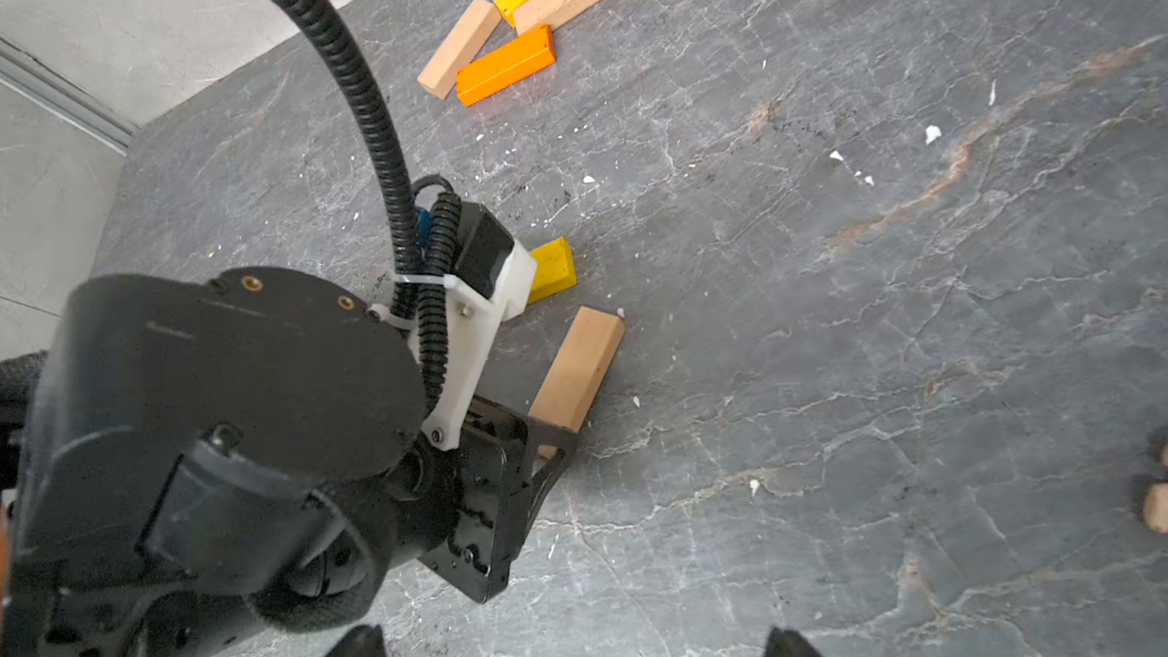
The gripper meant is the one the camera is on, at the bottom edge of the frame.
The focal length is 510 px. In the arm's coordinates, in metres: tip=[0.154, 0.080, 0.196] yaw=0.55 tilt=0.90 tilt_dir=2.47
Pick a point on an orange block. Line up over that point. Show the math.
Orange block: pixel (527, 56)
Going straight down, the gripper lands at: (734, 600)
Offset right in the image: about -0.124 m
Offset up in the image: about 0.377 m
Image right, in the arm's axes = (cos(yaw), sin(yaw)) = (cos(0.55), sin(0.55)) = (0.853, 0.523)
Image up, in the arm's axes = (-sin(yaw), cos(yaw)) = (-0.523, 0.853)
Move = offset right * image right + offset up * image up = -0.124 * (0.853, 0.523) + 0.377 * (-0.523, 0.853) = (-0.303, 0.257) m
Goal = tip + move = (0.154, 0.080) + (-0.303, 0.257) = (-0.149, 0.337) m
Length of the move = sqrt((-0.303)^2 + 0.257^2) = 0.397 m
Lined up before the move (within 0.02 m)? 0.397 >= 0.02, so no
